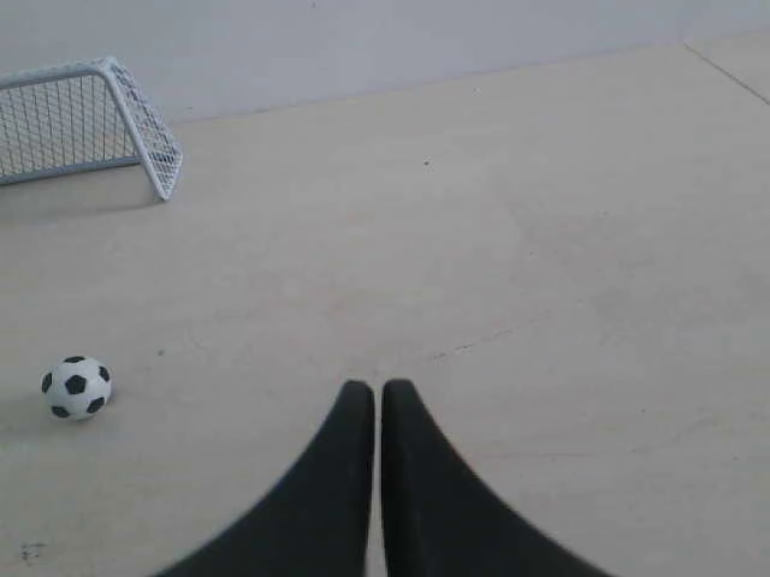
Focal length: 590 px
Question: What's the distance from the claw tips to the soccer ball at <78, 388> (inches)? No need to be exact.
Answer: About 10 in.

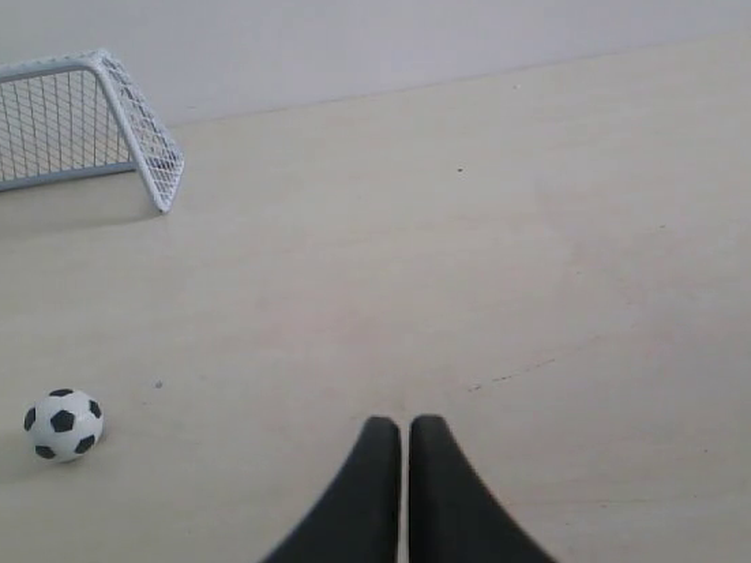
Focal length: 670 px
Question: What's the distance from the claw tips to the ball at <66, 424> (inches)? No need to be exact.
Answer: About 10 in.

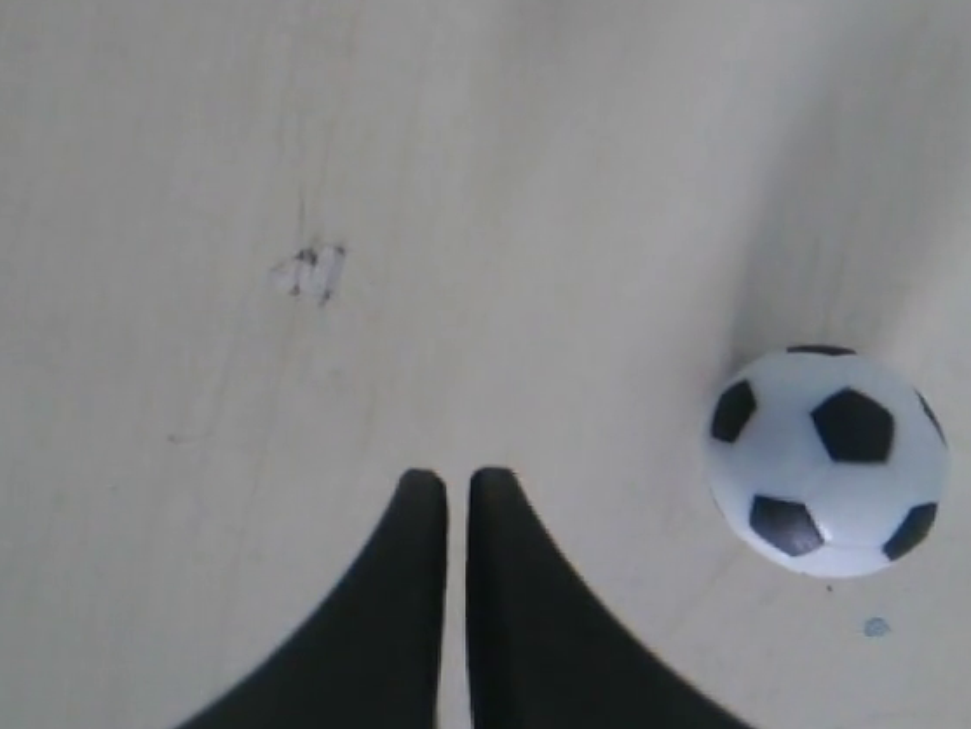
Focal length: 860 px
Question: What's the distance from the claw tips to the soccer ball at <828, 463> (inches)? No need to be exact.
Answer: About 2 in.

